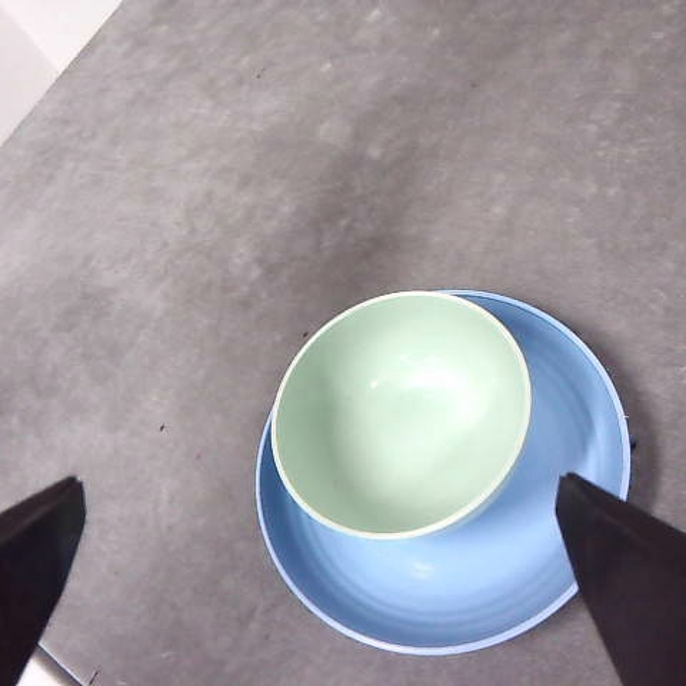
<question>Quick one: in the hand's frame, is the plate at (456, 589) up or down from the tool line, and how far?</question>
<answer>Down 15.8 centimetres.</answer>
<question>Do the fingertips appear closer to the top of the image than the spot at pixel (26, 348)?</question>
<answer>No.</answer>
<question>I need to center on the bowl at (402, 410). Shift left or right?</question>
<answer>Right.</answer>
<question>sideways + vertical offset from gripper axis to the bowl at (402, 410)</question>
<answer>Right 4.8 centimetres, down 10.3 centimetres.</answer>
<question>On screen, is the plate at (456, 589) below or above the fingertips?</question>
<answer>Below.</answer>
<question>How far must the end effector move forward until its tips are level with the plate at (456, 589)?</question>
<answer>14.9 centimetres.</answer>
